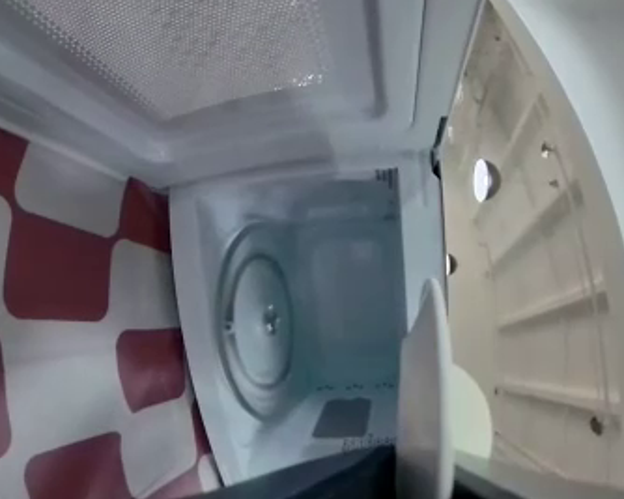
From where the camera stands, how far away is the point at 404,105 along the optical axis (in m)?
0.159

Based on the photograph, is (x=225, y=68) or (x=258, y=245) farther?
(x=258, y=245)

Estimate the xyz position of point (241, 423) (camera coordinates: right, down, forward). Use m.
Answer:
(-0.083, 0.178, 0.269)

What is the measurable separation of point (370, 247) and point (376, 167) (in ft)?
0.861

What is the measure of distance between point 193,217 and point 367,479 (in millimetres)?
256

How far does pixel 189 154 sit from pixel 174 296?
14.2 cm

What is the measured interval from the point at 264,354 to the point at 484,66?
16.423 ft

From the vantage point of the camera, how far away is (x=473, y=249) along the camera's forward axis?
4.629m

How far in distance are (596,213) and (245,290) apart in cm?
182.8

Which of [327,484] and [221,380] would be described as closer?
[327,484]

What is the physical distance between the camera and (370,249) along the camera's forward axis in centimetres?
47.6

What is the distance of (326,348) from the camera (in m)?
0.480

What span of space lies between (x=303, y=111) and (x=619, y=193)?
5.988 ft

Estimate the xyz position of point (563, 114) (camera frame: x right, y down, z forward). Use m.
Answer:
(1.543, -0.994, 1.345)

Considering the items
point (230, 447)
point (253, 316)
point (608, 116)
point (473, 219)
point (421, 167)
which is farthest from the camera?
point (473, 219)

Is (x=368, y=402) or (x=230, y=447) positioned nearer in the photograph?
(x=230, y=447)

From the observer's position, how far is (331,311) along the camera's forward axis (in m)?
0.485

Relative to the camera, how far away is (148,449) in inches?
8.08

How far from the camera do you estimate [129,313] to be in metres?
0.233

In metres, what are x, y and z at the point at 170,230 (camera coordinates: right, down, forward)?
(-0.133, -0.020, 0.272)

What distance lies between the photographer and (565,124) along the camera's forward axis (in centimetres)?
133.5

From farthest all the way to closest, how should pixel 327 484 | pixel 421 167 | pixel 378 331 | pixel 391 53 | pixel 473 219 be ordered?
1. pixel 473 219
2. pixel 378 331
3. pixel 421 167
4. pixel 391 53
5. pixel 327 484

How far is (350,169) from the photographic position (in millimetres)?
231
